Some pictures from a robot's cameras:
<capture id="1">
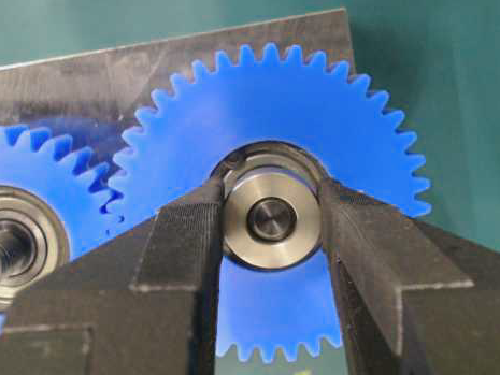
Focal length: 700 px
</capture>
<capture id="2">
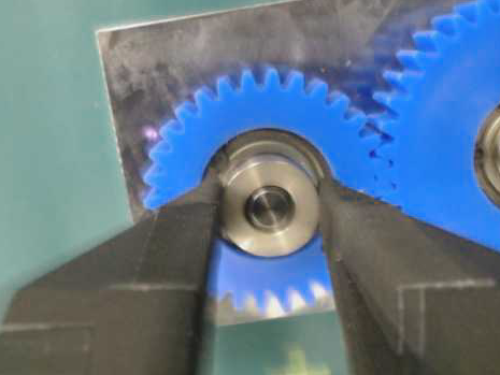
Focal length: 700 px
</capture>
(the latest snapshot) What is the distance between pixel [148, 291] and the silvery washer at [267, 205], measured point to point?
I'd say 7.2 cm.
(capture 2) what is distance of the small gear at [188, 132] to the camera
17.3 cm or so.
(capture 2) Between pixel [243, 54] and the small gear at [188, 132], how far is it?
Roughly 4.5 cm in a straight line.
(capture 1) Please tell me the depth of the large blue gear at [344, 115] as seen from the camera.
Maybe 17.4 cm.
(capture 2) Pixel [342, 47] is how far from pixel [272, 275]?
Close to 7.3 cm.
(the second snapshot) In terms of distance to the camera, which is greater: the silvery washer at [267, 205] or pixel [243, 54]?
I'd go with pixel [243, 54].
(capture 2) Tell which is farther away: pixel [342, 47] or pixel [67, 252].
Pixel [67, 252], it's more distant.
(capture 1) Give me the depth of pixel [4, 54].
The depth is 23.2 cm.
